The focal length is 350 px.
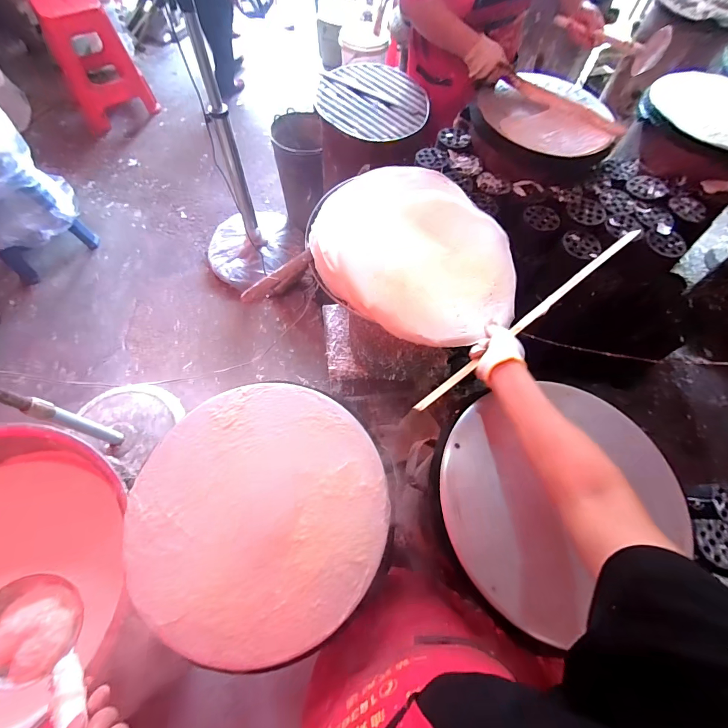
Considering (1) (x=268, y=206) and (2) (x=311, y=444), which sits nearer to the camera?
(2) (x=311, y=444)

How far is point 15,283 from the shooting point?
1.532 metres

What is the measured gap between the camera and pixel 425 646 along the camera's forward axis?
1.429 feet

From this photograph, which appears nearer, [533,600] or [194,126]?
[533,600]

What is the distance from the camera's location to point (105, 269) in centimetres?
160.2

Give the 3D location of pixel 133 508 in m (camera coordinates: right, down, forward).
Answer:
(-0.337, 0.211, 0.507)

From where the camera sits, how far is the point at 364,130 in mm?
1131

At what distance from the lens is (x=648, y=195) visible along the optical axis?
96.4 centimetres

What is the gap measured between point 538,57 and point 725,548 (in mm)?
2067

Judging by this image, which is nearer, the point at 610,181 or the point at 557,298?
the point at 557,298

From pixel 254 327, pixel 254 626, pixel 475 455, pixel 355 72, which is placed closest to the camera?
pixel 254 626

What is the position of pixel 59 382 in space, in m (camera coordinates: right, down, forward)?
(-1.189, 0.074, 1.358)

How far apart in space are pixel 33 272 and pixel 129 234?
1.401 ft

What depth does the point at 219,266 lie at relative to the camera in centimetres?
160.8

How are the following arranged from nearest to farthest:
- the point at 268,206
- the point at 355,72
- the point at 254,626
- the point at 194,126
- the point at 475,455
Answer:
the point at 254,626 < the point at 475,455 < the point at 355,72 < the point at 268,206 < the point at 194,126

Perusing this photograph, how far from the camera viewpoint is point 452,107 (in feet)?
3.987

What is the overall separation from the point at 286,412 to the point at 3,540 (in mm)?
710

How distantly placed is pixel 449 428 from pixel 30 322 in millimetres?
1835

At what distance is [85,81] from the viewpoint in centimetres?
196.0

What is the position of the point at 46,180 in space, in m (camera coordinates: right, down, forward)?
(-1.327, -0.765, 1.449)

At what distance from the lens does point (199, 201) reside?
6.102 ft

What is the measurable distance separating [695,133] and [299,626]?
1508mm

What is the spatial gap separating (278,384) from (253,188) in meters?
1.715
